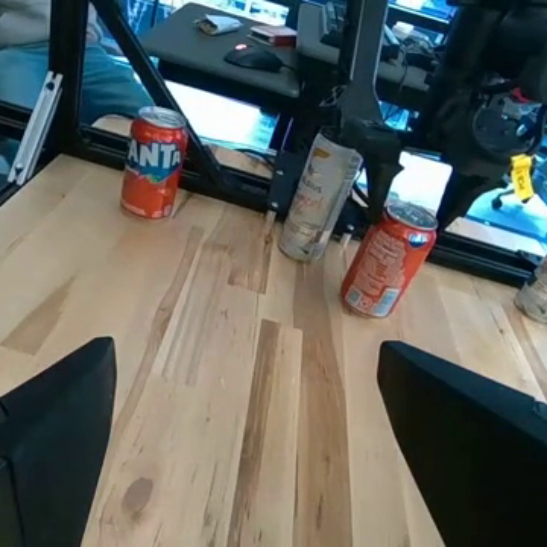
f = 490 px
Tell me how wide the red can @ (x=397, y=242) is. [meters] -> 0.062 meters
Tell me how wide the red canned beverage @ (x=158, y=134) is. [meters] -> 0.061 meters
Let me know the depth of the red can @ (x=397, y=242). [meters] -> 0.491 meters
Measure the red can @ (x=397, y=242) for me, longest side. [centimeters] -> 12.9 centimeters
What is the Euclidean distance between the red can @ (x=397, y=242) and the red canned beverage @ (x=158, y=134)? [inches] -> 10.8 inches
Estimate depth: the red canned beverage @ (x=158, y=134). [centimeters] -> 53.8 centimeters
